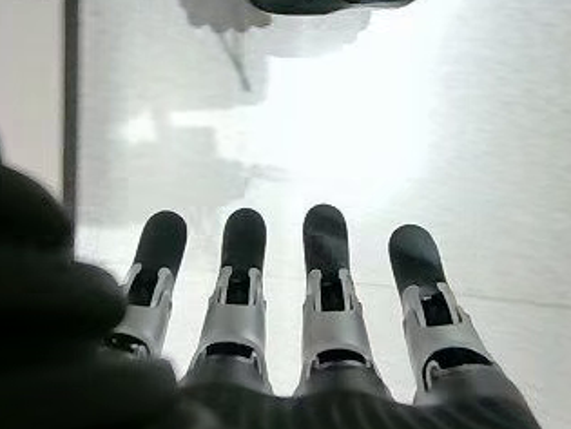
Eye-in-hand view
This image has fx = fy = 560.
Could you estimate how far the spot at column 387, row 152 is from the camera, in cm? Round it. Approx. 61 centimeters.
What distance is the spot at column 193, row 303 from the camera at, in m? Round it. Approx. 0.65 meters.
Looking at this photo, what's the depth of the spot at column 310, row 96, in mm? Approx. 591 millimeters.
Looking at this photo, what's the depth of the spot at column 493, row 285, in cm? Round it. Approx. 66 centimeters.
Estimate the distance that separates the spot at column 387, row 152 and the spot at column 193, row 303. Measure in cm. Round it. Approx. 27 centimeters.
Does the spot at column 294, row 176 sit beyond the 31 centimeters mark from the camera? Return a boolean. True
